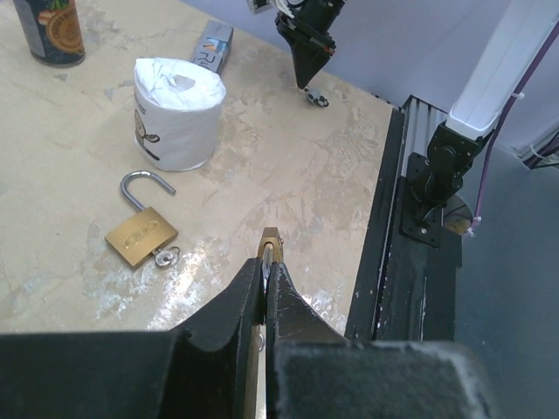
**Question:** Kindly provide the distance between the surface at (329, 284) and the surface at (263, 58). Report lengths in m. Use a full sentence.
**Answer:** The distance from the surface at (329, 284) to the surface at (263, 58) is 0.48 metres.

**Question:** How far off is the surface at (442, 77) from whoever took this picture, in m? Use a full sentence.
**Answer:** From the lens, the surface at (442, 77) is about 0.72 metres away.

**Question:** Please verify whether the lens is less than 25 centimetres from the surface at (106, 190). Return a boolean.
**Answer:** False

